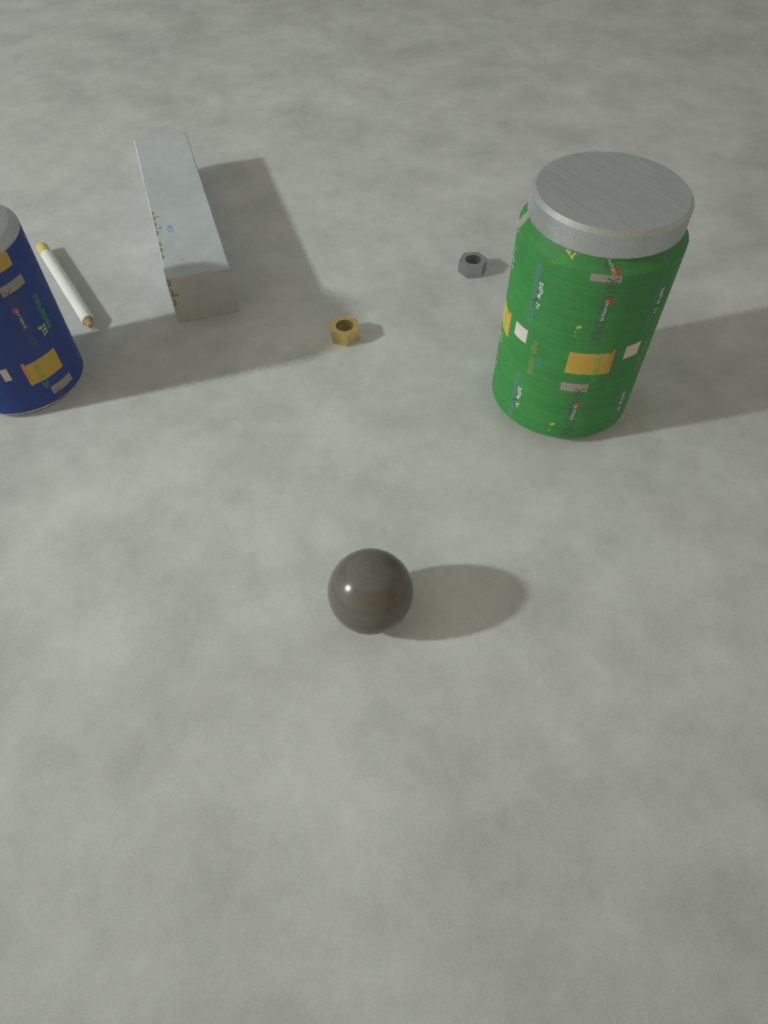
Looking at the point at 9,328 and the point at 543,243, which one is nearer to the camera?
the point at 543,243

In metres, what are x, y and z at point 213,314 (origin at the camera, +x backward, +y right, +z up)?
(-0.503, -0.125, 0.145)

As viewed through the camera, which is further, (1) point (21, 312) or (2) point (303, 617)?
(1) point (21, 312)

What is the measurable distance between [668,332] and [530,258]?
0.627 ft

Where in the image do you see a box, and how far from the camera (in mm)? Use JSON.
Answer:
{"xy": [185, 229], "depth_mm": 507}

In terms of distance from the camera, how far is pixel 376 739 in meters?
0.319

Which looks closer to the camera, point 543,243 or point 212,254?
point 543,243

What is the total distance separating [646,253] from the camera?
328 millimetres

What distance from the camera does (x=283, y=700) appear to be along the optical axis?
33.1 centimetres

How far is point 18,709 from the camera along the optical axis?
0.328 meters

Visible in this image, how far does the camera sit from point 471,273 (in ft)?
1.732

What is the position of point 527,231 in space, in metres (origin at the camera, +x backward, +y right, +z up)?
(-0.351, 0.073, 0.143)

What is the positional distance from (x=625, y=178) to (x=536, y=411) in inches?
5.13

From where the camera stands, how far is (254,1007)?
10.20 inches

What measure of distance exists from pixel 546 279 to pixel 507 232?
0.249 m

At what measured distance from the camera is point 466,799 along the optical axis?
30.3 cm

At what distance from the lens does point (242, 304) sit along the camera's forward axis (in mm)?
514

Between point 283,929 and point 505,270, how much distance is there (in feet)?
1.518

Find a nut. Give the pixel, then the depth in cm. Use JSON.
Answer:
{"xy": [472, 265], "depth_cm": 52.4}
